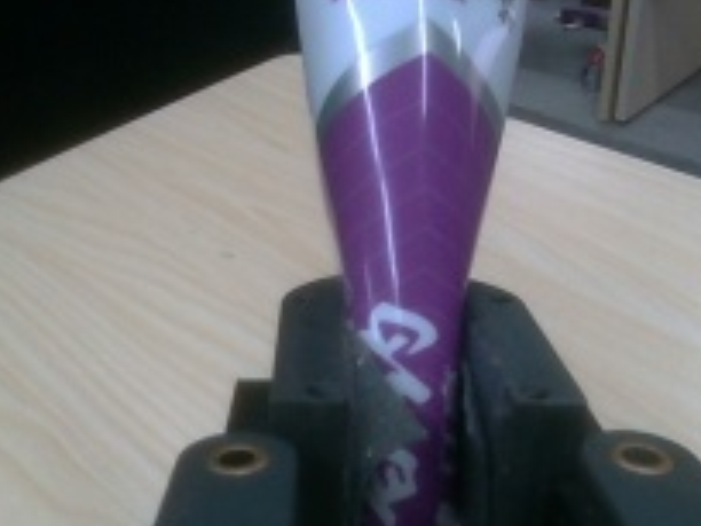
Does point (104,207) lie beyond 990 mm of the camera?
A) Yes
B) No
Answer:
B)
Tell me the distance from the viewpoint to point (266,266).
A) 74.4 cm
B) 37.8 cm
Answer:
B)
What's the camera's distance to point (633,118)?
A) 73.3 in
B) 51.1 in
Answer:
A)
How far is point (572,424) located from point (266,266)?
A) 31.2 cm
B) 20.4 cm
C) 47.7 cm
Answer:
A)
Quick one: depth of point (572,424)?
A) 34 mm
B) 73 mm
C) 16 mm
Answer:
B)
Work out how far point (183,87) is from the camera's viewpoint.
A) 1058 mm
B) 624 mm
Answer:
B)
